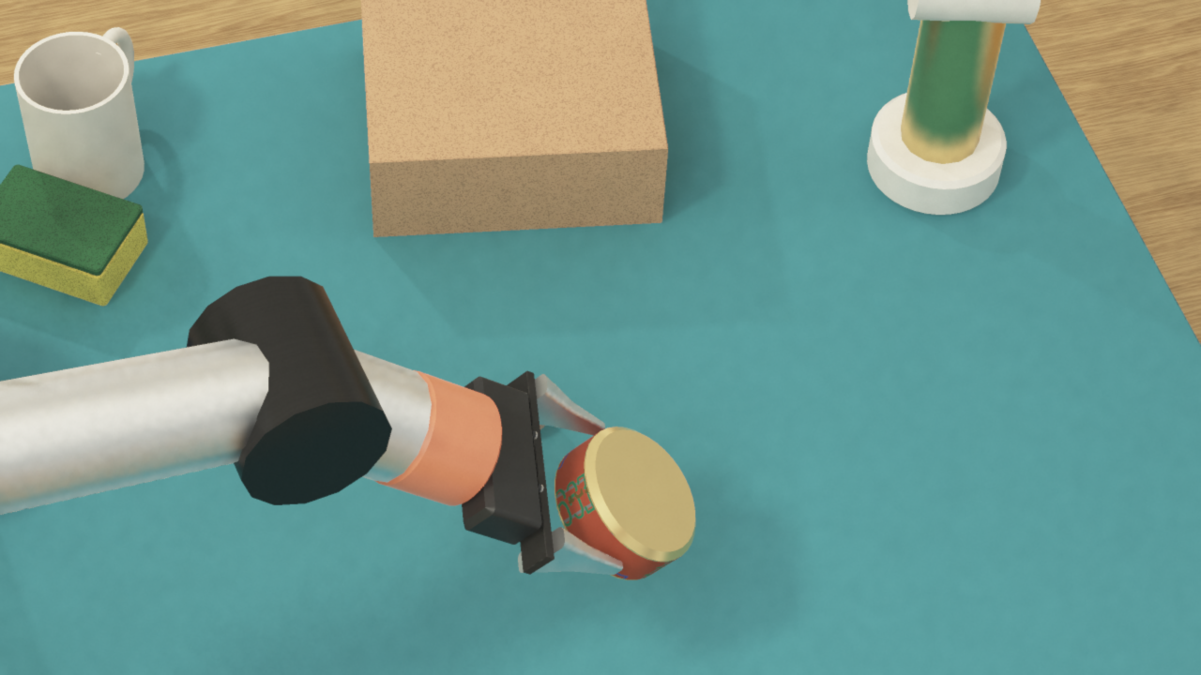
### Is the distance from the camera to the box at x=511, y=115 smaller than the distance from the camera to the can at x=626, y=501?
No

### Camera-to-mug at x=86, y=134 range?
~5.5 ft

### Find which of point x=799, y=670 and point x=342, y=387 lies farther from the camera.
Point x=799, y=670

### Tell me the distance between point x=779, y=487 and the box at x=511, y=115.
~1.0 ft

